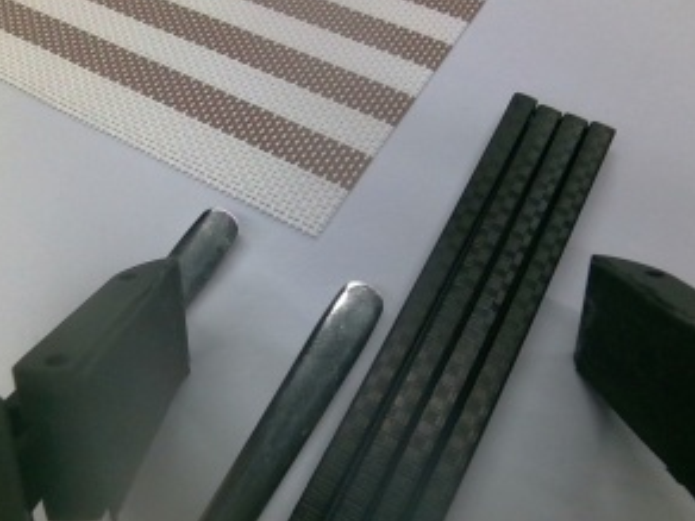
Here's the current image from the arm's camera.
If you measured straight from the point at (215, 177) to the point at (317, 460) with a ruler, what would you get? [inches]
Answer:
2.7
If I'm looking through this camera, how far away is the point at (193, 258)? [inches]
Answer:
4.3
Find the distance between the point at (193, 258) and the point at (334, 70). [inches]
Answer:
2.6
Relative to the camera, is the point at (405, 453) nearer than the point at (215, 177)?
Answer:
Yes
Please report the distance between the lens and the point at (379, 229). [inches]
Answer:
4.6
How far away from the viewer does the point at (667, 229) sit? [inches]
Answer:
4.6
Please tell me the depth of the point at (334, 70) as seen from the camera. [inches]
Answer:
5.5
